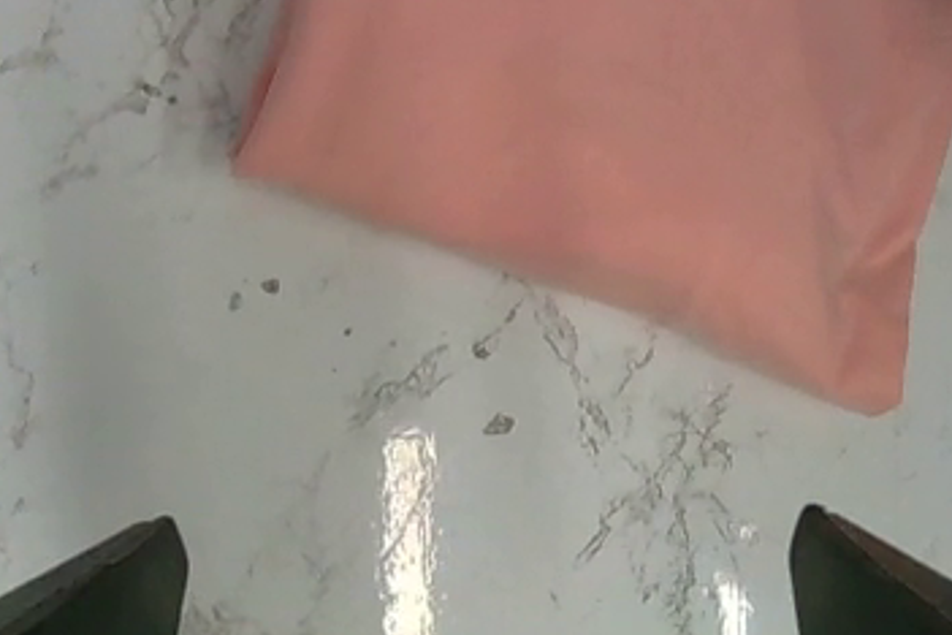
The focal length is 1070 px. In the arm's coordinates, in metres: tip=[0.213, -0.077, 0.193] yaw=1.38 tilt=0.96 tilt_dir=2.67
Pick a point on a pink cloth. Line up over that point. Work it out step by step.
Pink cloth: at (617, 39)
Where the gripper would land: (265, 484)
Offset right in the image ≈ 0.104 m
Offset up in the image ≈ 0.138 m
Image right, in the arm's axes = (cos(yaw), sin(yaw)) = (cos(1.38), sin(1.38)) = (0.190, 0.982)
Image up, in the arm's axes = (-sin(yaw), cos(yaw)) = (-0.982, 0.190)
Move = offset right × image right + offset up × image up = 0.104 × (0.190, 0.982) + 0.138 × (-0.982, 0.190) = (-0.116, 0.128) m
Goal = tip + move = (0.213, -0.077) + (-0.116, 0.128) = (0.097, 0.051) m
Distance to move = √((-0.116)² + 0.128²) = 0.173 m
Lined up before moving (within 0.02 m)? 0.173 ≥ 0.02, so no
